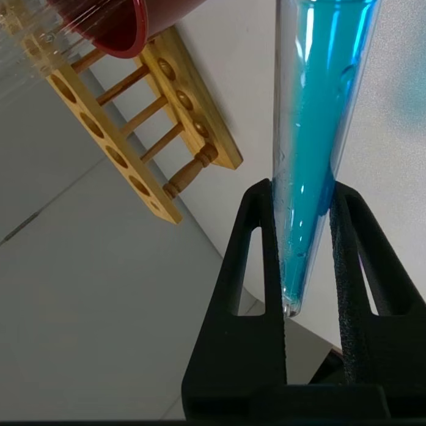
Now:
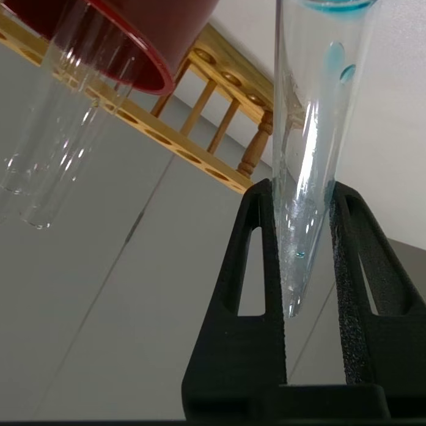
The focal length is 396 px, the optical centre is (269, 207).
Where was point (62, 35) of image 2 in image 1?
out of view
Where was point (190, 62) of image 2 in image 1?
[149, 71]
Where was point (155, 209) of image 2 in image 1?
[52, 215]
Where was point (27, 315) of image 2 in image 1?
out of view
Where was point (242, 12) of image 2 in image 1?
[218, 37]
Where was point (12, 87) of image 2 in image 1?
out of view
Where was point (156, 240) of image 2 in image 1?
[41, 249]
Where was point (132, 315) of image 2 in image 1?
out of view
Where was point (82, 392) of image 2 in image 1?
out of view
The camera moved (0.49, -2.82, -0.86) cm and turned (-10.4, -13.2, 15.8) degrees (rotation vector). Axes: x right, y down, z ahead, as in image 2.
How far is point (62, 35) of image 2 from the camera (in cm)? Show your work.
Match in image 1: out of view, so can't triangulate
Depth by eye: about 16.4 cm
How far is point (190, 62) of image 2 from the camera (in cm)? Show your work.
Match in image 1: (149, 71)
Lens distortion: small
Corrected for the turn = (149, 71) rotated by (10.4, 13.2, -15.8) degrees = (195, 23)
Parallax in y = 23 - 62 = -39 px
Pixels from centre = 23 - 207 = -184 px
Depth = (focal length * move down - pixels from centre * move ahead) / parallax = (396 * (-2.82) - (-184) * (-0.86)) / (-39) = (-1116.72 - 158.24) / (-39) = -1274.96 / (-39) = 32.7 cm
